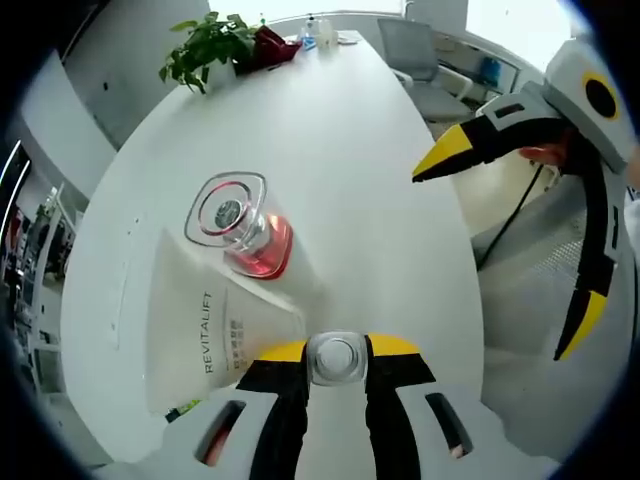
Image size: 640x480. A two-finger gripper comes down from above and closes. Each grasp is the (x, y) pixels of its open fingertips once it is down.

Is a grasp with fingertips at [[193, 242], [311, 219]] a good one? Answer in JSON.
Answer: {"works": true}

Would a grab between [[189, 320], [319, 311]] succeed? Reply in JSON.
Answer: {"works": false, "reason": "misses"}

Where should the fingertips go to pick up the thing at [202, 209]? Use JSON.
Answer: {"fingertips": [[214, 276], [287, 205]]}

